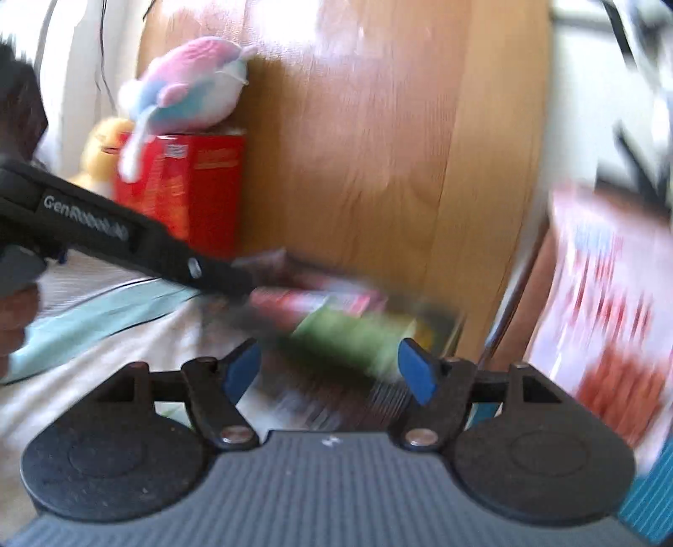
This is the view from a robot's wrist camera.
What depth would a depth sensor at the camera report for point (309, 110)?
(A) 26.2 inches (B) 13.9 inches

B

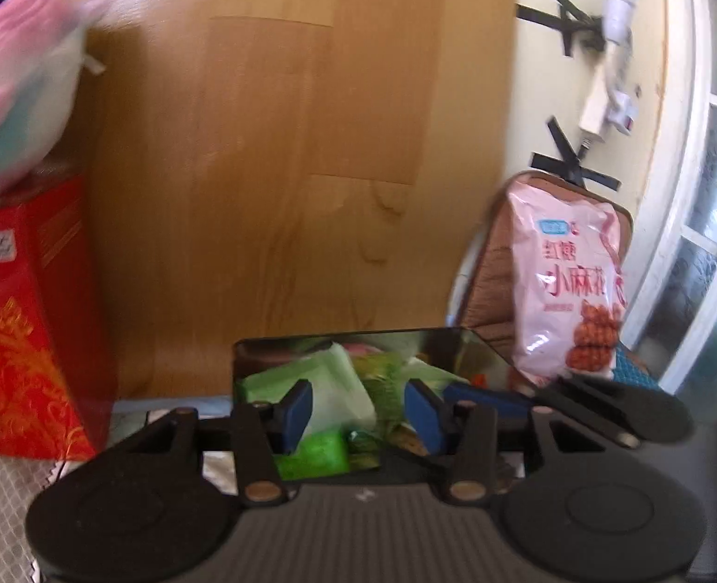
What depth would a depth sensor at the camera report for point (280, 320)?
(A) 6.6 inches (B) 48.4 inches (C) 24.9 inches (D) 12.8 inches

D

